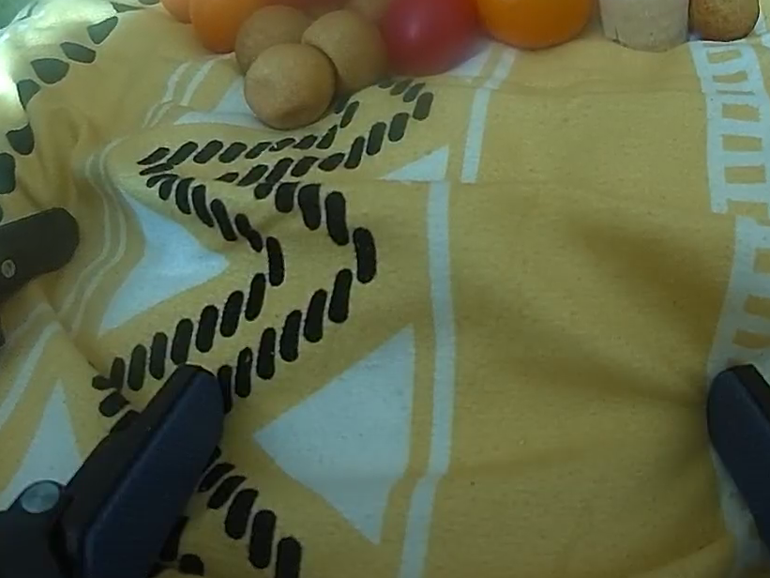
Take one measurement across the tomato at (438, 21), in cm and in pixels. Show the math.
Actual size ≈ 2.8 cm
Edges: (383, 39), (476, 10)
Size in pixels = √((476 − 383)² + (39 − 10)²) = 97 px
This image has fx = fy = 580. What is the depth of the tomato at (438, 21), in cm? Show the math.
Depth = focal length × actual size / size in pixels = 580 × 2.8 / 97 = 16.7 cm
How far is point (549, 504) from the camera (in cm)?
8.5
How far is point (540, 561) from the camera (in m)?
0.078
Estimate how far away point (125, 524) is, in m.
0.065
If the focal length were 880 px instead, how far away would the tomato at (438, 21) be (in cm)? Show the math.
Depth = focal length × actual size / size in pixels = 880 × 2.8 / 97 = 25.4 cm
